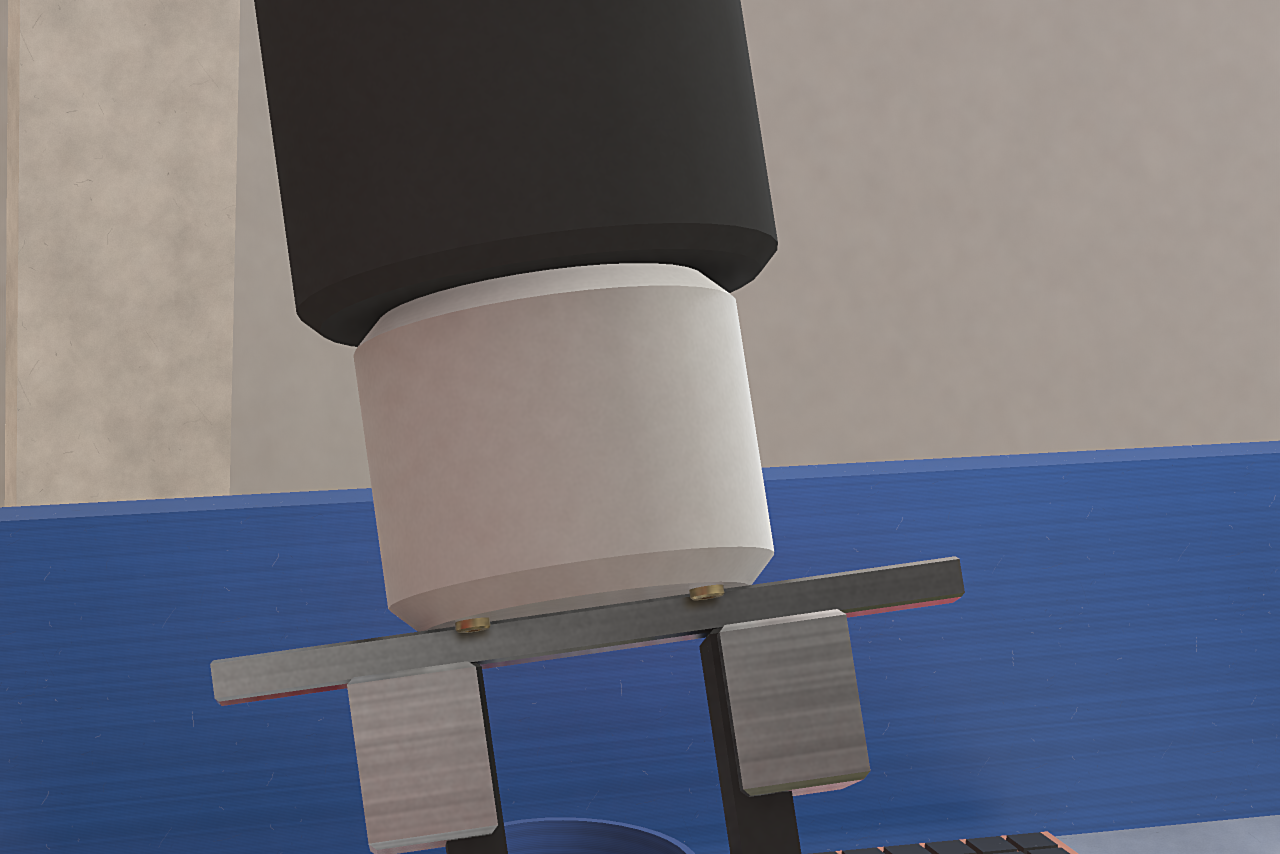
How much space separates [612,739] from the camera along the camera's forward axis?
4.910ft

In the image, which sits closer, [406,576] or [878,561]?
[406,576]

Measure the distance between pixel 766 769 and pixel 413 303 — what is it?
8.3cm

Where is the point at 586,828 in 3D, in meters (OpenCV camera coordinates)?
(-0.018, 0.138, 1.258)

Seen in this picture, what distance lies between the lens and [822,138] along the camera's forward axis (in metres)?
3.654

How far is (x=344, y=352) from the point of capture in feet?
13.343

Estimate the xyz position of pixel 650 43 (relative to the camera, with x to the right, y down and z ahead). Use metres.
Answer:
(0.001, -0.054, 0.517)

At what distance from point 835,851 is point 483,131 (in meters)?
1.026

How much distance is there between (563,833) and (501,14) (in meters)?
0.773

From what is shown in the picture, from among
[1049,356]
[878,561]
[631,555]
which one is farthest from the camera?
[1049,356]

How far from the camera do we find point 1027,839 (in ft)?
5.026

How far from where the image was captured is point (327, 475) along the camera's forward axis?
4111 millimetres

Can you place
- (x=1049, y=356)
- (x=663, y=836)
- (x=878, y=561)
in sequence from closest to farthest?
(x=663, y=836) < (x=878, y=561) < (x=1049, y=356)

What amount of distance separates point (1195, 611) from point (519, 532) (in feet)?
3.647

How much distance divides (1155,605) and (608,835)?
40.4 centimetres

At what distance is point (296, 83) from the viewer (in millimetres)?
526

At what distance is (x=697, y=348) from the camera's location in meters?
0.521

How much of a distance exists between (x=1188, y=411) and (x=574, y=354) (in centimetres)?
300.0

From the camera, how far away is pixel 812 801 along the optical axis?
1.539 meters

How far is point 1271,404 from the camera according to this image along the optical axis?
3412 millimetres

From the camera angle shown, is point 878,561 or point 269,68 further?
point 878,561

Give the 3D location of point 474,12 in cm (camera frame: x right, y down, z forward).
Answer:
(-2.3, -5.8, 51.1)

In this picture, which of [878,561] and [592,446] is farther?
[878,561]
